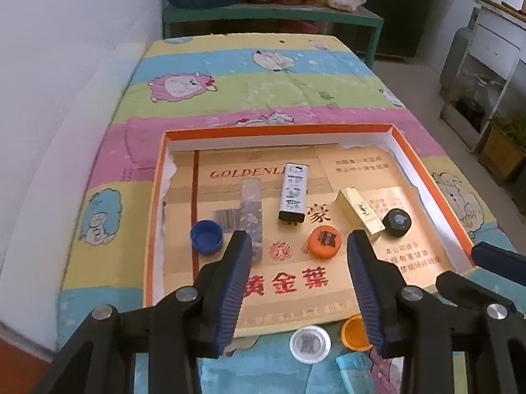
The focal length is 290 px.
[INFO] d(the orange round lid seen at (x=324, y=241), the blue cap seen at (x=205, y=234)): 11 cm
[INFO] the orange round lid seen at (x=324, y=241) width, estimated: 3 cm
[INFO] the white cap seen at (x=308, y=344) observed depth: 19 cm
